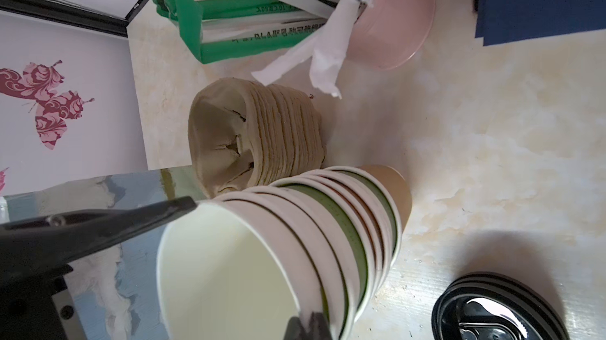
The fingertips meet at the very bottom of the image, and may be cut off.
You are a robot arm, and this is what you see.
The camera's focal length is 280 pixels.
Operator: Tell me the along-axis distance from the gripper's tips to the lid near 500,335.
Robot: The axial distance from the jaws to the lid near 500,335 is 86 millimeters.
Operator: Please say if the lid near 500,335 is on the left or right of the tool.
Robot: To center on the lid near 500,335, the arm must translate right.
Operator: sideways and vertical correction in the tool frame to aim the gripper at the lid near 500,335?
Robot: Aligning the claw with the lid near 500,335 in the gripper frame takes 156 millimeters right and 122 millimeters down.
